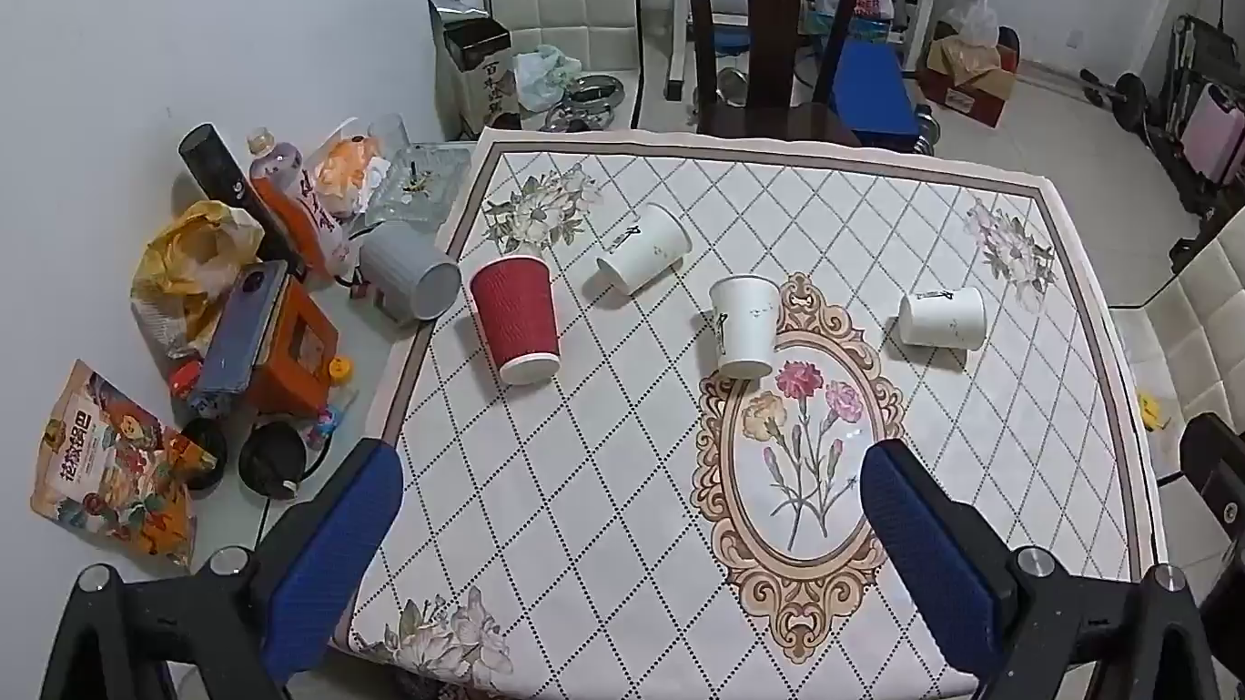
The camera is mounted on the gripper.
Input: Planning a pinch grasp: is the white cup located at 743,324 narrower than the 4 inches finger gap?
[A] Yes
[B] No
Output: [A] Yes
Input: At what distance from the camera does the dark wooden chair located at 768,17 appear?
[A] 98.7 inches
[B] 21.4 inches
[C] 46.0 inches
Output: [C] 46.0 inches
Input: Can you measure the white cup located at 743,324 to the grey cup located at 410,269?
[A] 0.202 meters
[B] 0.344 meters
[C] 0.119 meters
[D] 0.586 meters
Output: [B] 0.344 meters
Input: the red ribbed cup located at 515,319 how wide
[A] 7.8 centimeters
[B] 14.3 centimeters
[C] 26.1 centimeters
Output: [A] 7.8 centimeters
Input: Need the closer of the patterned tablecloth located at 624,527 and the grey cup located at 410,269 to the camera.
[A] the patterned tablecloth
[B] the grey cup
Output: [A] the patterned tablecloth
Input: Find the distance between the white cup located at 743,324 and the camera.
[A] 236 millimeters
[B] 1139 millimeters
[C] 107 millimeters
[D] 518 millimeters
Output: [D] 518 millimeters
